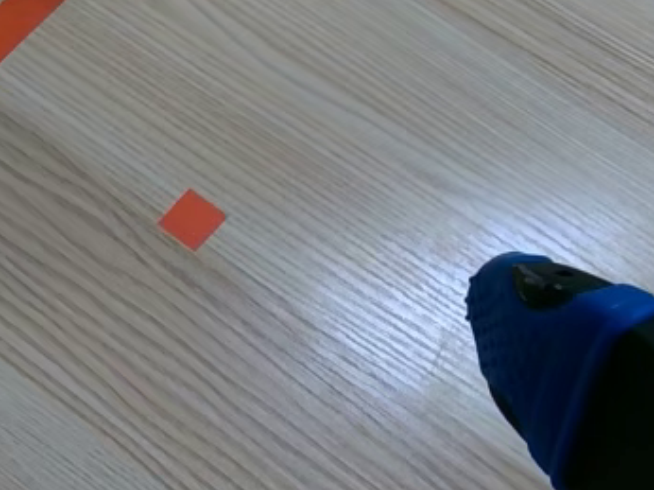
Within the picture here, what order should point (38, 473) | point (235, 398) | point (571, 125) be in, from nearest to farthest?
point (38, 473), point (235, 398), point (571, 125)

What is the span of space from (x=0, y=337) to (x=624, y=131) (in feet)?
0.922

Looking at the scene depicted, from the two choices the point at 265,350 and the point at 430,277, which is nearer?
the point at 265,350

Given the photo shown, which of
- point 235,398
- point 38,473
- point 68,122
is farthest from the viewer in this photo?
point 68,122

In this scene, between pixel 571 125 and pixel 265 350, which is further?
pixel 571 125

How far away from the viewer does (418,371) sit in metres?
0.288

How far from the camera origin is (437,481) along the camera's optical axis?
0.275 meters

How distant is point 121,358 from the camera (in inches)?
10.40

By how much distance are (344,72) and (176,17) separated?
0.078m

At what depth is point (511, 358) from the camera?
106mm

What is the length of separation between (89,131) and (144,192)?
35mm

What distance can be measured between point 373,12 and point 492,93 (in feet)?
0.214

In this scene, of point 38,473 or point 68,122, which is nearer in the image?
point 38,473

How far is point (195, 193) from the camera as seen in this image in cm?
29.4

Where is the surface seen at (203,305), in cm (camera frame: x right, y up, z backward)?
(-4.7, -2.3, -27.8)

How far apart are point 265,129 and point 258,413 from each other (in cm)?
11.8

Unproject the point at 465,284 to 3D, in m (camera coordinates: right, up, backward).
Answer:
(0.055, -0.016, -0.306)

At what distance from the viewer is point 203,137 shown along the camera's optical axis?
0.996 feet

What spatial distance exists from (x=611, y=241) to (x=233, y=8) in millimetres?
192

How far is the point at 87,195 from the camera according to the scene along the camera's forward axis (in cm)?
28.4

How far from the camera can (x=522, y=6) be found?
0.364m

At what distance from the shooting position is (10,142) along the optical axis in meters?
0.284

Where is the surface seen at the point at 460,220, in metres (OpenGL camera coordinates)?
(0.054, 0.010, -0.316)
